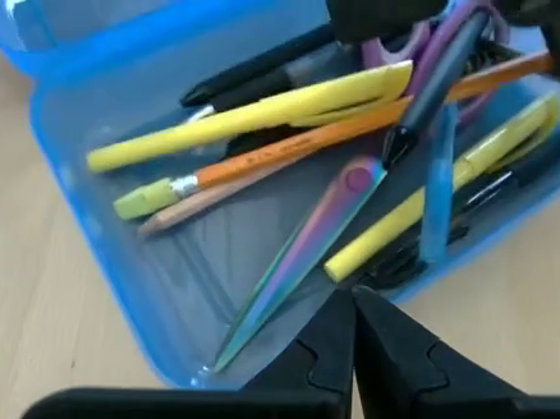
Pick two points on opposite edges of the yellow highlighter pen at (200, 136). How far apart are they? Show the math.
Real size ≈ 13.3 cm
Edges: (88, 168), (409, 79)
Size in pixels = √((409 - 88)² + (168 - 79)²) = 333 px
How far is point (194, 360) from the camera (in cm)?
15.8
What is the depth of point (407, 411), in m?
0.058
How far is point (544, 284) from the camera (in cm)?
17.6
